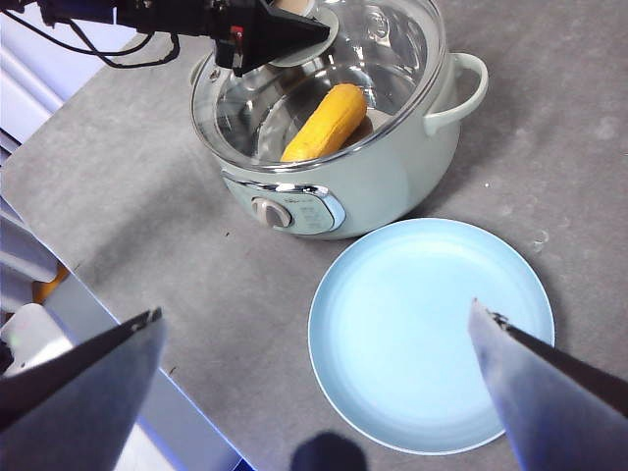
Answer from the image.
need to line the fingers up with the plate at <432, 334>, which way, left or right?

Right.

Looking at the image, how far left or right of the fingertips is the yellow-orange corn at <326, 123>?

Right by 5 mm.

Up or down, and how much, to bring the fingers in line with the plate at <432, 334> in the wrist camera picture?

Down by 146 mm.

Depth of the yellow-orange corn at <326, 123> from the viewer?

433 mm.

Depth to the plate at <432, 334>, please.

381 mm.

